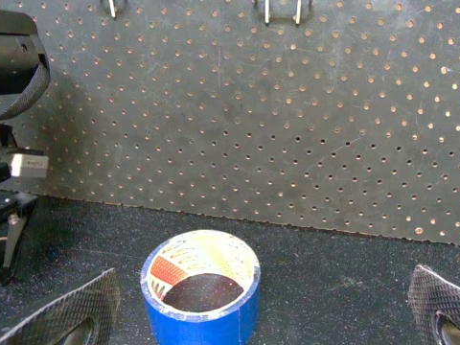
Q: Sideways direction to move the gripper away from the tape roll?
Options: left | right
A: right
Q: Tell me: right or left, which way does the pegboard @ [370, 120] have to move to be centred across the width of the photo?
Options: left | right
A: left
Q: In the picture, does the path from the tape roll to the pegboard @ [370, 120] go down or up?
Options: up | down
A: up
